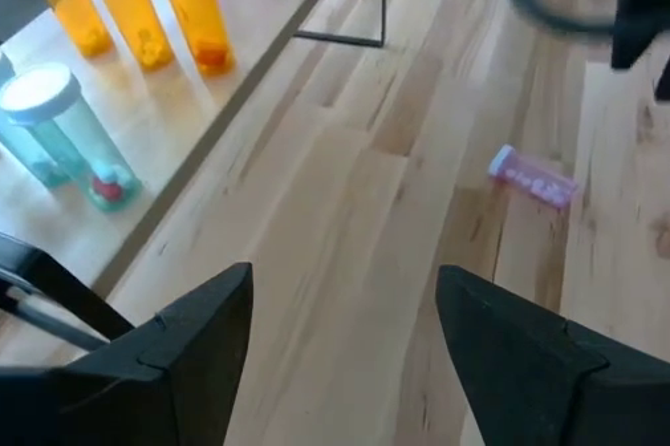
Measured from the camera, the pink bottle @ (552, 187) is thirty-four centimetres away.
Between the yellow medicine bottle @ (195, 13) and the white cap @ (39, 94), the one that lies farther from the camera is the yellow medicine bottle.
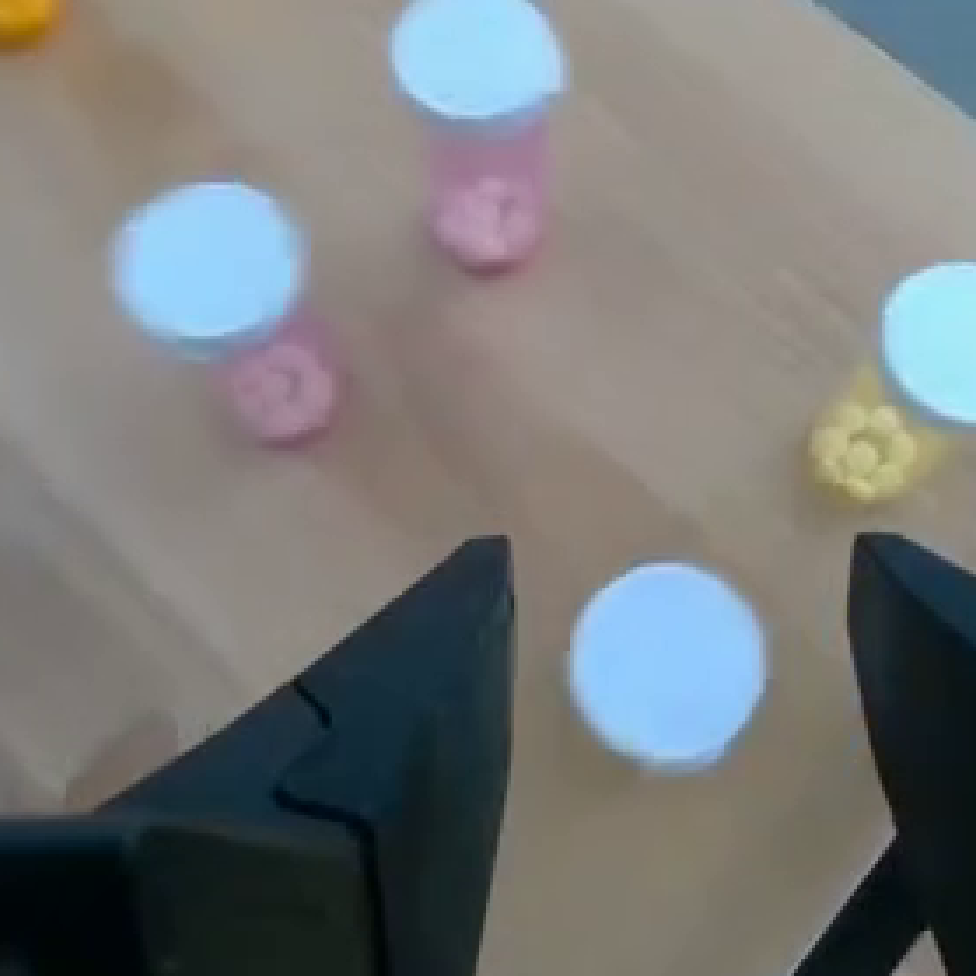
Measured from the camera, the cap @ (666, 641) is sixteen centimetres away.
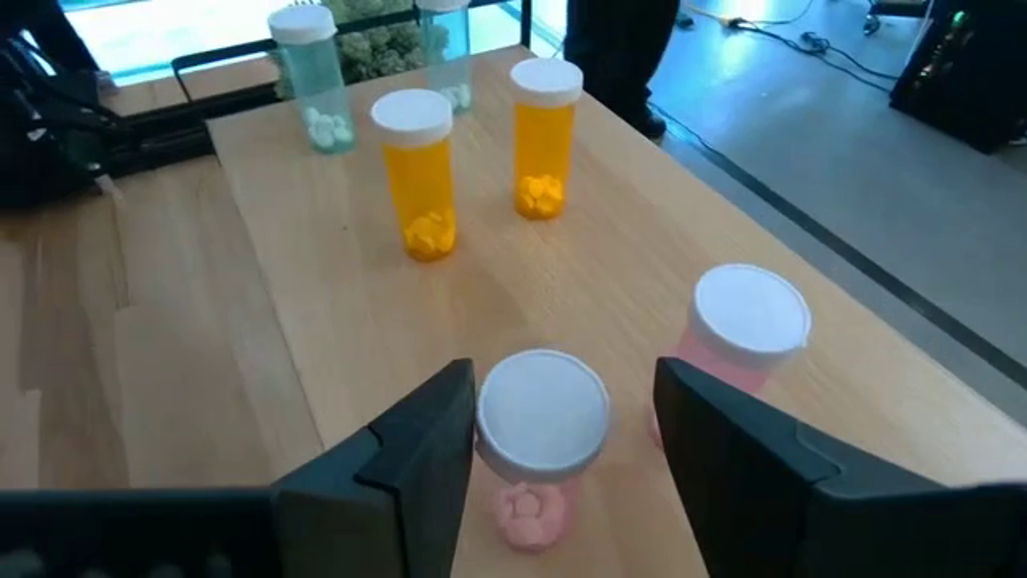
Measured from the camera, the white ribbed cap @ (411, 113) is seventeen centimetres away.
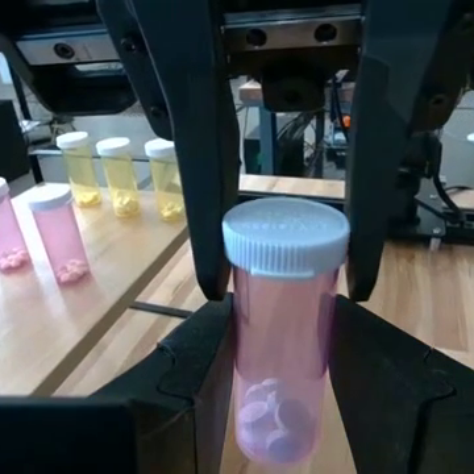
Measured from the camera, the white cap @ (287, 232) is nine centimetres away.
